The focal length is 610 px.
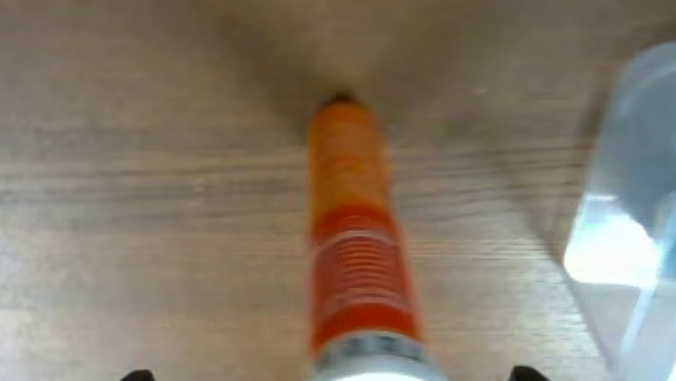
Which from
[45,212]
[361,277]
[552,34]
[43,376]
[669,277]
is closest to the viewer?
[361,277]

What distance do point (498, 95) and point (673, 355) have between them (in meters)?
0.109

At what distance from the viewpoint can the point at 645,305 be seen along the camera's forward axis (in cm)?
18.5

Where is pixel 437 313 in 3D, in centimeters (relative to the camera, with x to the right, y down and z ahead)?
(4.7, 5.8, 28.4)

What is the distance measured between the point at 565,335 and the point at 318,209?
0.177 meters

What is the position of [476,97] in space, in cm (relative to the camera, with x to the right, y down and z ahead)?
(5.3, -3.6, 23.2)

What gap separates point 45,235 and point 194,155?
0.253ft

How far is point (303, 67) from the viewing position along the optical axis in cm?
22.5

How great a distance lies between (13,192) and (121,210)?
0.044 meters

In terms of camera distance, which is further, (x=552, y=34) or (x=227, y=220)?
(x=227, y=220)

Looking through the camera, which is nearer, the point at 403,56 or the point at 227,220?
the point at 403,56

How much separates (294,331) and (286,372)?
0.027 meters

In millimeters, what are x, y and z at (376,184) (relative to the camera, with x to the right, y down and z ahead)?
(12, -2, 184)

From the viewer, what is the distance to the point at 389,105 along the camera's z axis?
0.763 ft

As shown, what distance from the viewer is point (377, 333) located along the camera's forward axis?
123mm

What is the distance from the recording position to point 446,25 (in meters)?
0.217

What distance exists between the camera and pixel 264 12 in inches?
8.45

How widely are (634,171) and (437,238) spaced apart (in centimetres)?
8.5

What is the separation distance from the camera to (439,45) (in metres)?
0.221

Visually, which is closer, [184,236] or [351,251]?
[351,251]

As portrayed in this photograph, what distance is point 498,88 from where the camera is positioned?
0.755 feet

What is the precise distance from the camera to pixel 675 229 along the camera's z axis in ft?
0.546

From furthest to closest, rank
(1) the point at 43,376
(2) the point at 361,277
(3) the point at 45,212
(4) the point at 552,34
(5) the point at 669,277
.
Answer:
(1) the point at 43,376
(3) the point at 45,212
(4) the point at 552,34
(5) the point at 669,277
(2) the point at 361,277
